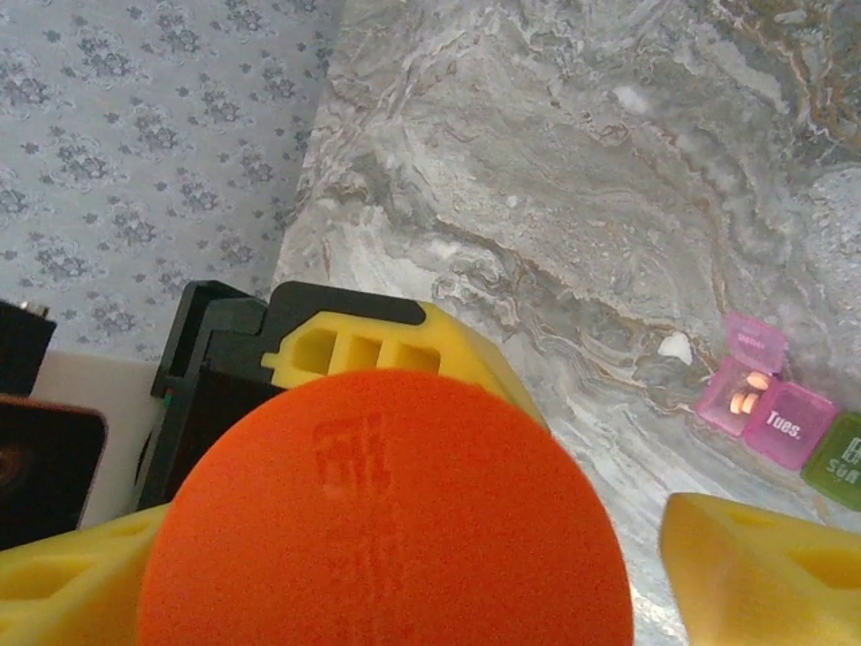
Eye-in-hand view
In the picture, if the small white fleck at (x=674, y=346) slid a little to the left, would the sideways gap between the small white fleck at (x=674, y=346) and the round orange screw cap at (x=393, y=508) widen?

no

Starting your eye at the small white fleck at (x=674, y=346) in the image and moving it to the round orange screw cap at (x=393, y=508), does your gaze move left or right?

left

Under the convention that brightness falls off with distance from the lens in a depth image, which object shows up more dimly, the small white fleck at (x=674, y=346) or the round orange screw cap at (x=393, y=508)?

the small white fleck

